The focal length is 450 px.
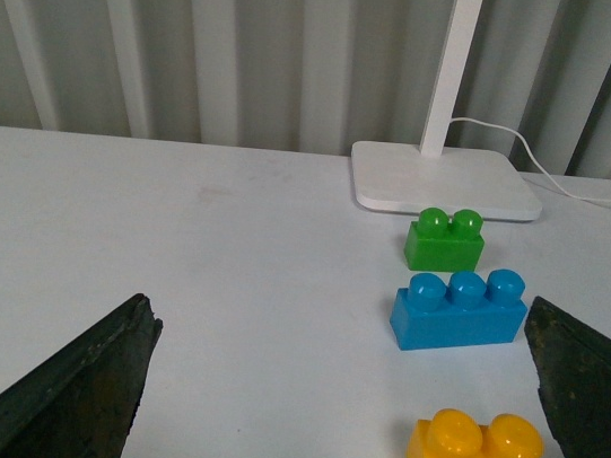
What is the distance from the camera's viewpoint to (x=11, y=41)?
0.653 m

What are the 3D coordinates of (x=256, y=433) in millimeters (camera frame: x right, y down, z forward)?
(-31, 130, 285)

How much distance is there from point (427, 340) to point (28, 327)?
31.0 centimetres

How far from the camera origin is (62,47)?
2.130 ft

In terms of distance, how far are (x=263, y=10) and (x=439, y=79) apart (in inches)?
10.08

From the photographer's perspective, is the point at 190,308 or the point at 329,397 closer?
the point at 329,397

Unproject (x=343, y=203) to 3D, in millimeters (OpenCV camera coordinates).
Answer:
(45, -30, 537)

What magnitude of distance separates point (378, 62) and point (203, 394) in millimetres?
514

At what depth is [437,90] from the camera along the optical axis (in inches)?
22.16

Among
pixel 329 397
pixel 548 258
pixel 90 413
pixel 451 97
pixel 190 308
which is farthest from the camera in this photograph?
pixel 451 97

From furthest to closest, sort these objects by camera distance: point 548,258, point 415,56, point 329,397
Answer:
1. point 415,56
2. point 548,258
3. point 329,397

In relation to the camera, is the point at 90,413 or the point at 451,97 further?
the point at 451,97

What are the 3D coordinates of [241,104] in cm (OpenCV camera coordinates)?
(-9.5, -18.5, 66.4)

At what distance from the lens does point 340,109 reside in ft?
2.114

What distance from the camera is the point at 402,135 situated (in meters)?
0.691

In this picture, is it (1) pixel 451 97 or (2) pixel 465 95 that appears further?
(2) pixel 465 95

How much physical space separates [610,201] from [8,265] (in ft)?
2.248

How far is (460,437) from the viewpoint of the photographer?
0.754 feet

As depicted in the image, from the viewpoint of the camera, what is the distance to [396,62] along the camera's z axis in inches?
25.27

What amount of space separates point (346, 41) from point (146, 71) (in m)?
0.289

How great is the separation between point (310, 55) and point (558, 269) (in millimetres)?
409

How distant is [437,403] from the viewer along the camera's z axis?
0.313 metres

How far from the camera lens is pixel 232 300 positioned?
385 millimetres
